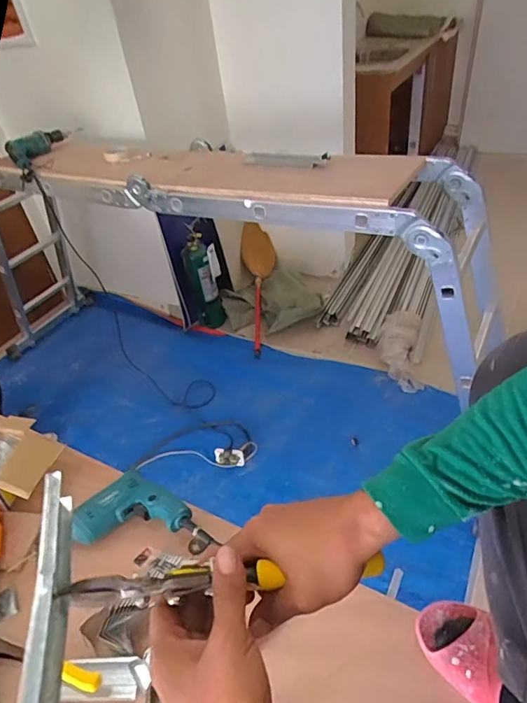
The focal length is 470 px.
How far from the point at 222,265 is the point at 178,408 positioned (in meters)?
0.840

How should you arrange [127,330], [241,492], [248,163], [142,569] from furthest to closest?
1. [127,330]
2. [241,492]
3. [248,163]
4. [142,569]

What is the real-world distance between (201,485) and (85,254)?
1449 mm

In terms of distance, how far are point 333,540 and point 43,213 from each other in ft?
8.606

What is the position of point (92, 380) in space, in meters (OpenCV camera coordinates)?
(-0.839, 0.145, 2.309)

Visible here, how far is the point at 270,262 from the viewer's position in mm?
2793

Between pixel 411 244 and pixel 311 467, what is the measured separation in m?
1.003

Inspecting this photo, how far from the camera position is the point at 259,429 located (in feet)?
6.389

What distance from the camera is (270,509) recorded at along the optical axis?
38.5 cm

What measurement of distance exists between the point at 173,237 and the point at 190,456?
3.354ft

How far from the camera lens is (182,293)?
245.4cm

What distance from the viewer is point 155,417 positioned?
2.031 meters

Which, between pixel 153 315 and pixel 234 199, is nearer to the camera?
pixel 234 199

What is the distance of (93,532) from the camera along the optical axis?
2.599ft

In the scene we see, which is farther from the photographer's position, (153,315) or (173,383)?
(153,315)

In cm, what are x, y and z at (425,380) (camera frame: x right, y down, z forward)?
(70.9, 12.7, 208.5)

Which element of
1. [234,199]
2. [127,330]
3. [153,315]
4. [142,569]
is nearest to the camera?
[142,569]

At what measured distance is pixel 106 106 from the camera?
1931 millimetres

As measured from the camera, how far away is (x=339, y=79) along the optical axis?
2.541 metres

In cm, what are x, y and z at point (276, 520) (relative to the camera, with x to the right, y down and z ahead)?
(1.0, 13.3, 36.8)

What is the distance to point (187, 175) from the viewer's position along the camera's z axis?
5.139ft

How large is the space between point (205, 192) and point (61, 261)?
5.422 ft
